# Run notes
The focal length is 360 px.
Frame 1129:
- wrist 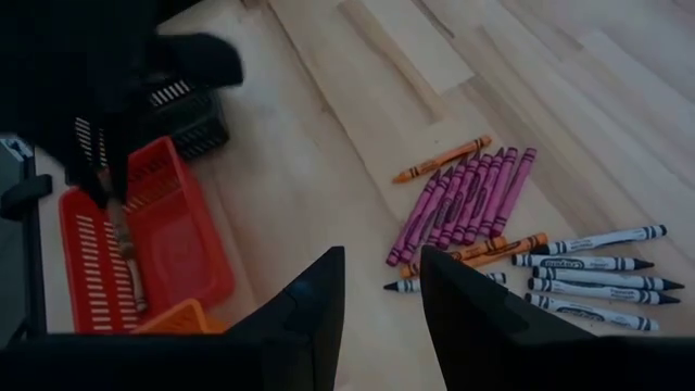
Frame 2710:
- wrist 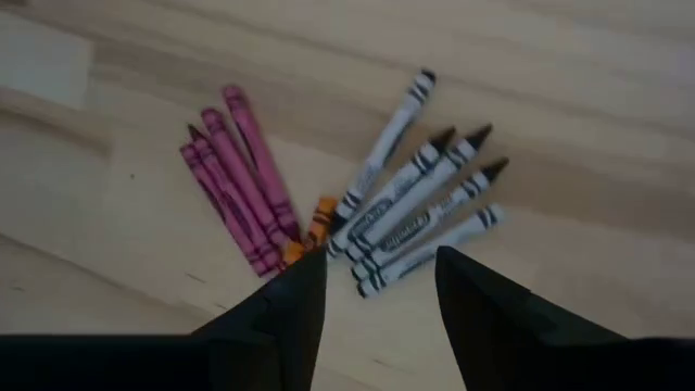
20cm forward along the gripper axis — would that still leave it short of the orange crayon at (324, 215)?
Nope
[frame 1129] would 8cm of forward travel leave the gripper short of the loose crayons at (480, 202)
Yep
